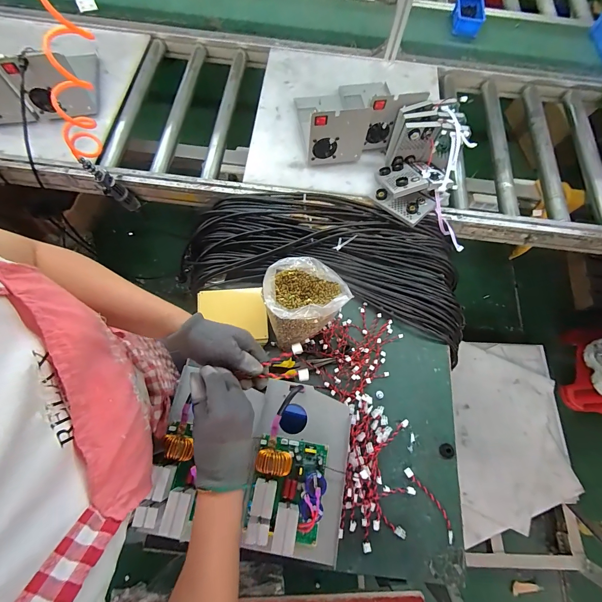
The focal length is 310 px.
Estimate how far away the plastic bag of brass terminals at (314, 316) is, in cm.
67.5
